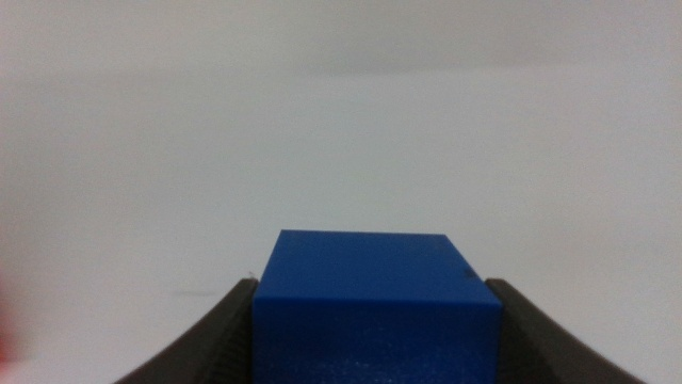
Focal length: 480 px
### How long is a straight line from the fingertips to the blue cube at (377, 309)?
0.2 inches

